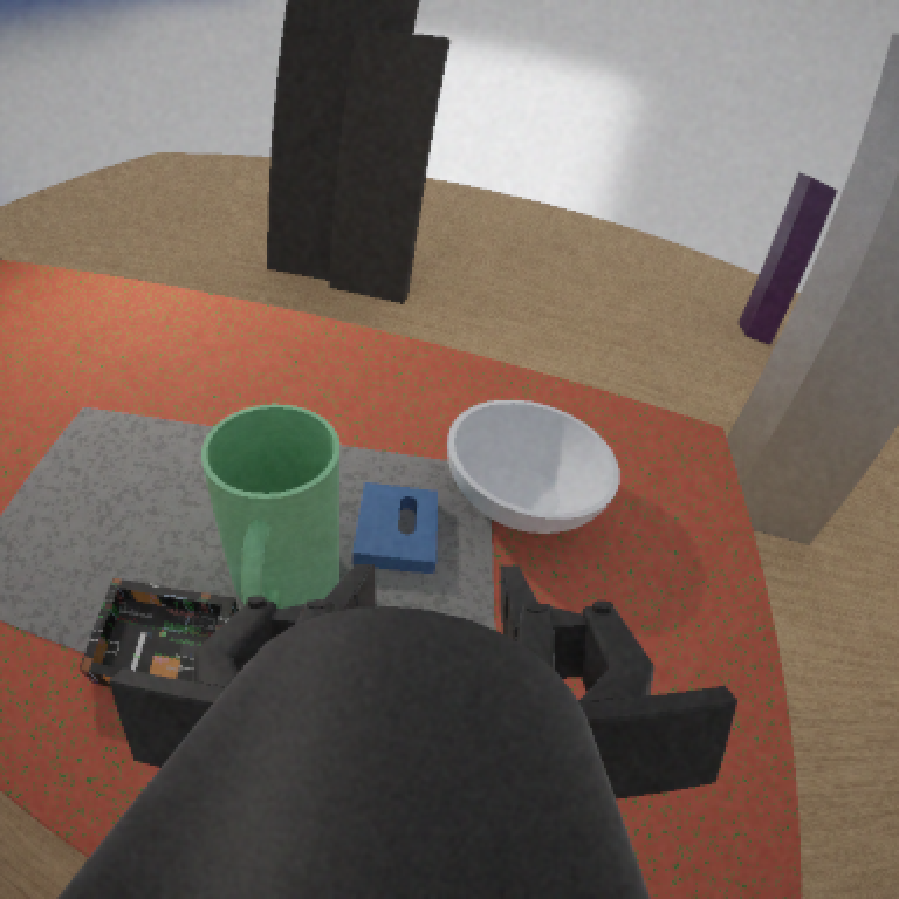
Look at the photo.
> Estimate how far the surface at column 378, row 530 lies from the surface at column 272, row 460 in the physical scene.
Approximately 9cm.
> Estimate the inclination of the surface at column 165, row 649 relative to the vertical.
Approximately 90°.
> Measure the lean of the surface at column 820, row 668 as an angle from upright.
Approximately 90°.
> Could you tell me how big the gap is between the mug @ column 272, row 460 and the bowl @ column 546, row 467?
Approximately 9cm.
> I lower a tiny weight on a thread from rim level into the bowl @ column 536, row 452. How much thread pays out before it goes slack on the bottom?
Approximately 4cm.
